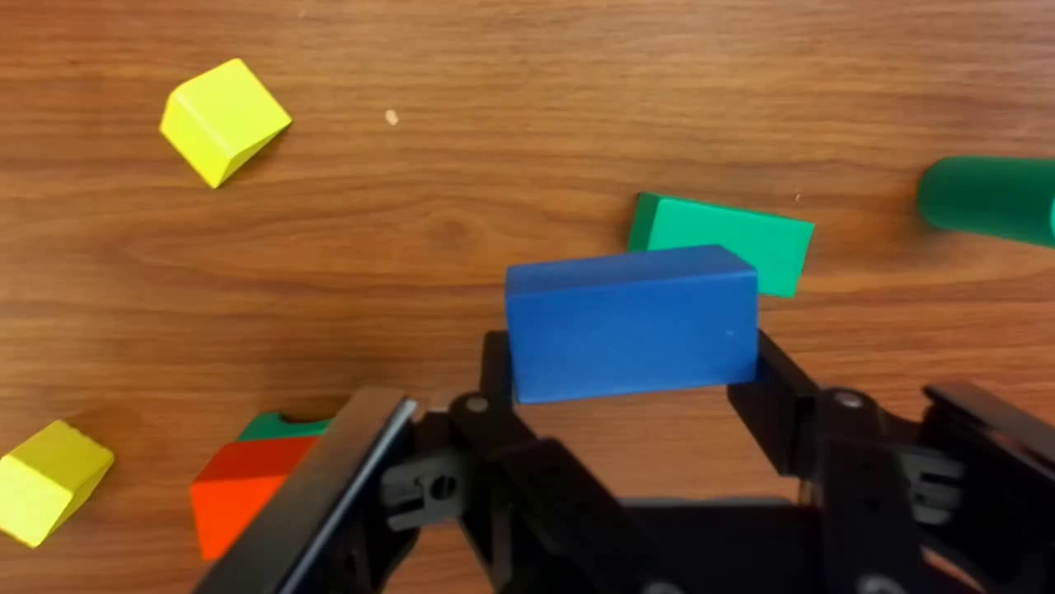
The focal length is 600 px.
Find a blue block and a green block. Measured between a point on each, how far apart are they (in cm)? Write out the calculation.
Blue block: pixel (633, 333), depth: about 15.7 cm
Green block: pixel (730, 227), depth: about 22.8 cm
Gap across the image: about 6.1 cm
Depth gap = 22.8 - 15.7 = 7.1 cm
Total distance = sqrt(gap across the image^2 + depth gap^2) = sqrt(6.1^2 + 7.1^2) = 9.4 cm
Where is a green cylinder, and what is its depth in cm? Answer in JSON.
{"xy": [984, 197], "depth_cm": 22.7}
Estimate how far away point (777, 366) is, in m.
0.14
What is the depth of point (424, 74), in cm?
24.2
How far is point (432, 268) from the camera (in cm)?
25.9
